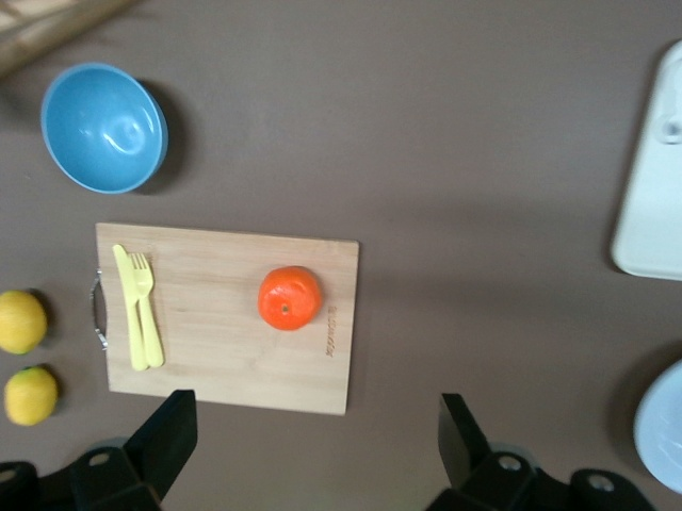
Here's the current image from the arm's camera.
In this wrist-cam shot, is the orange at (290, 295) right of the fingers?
No
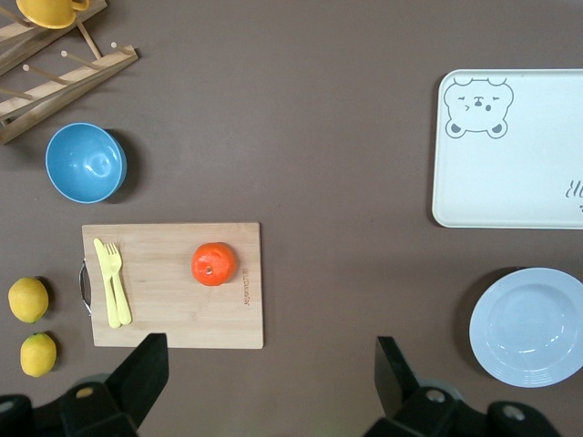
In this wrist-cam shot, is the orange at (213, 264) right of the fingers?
No
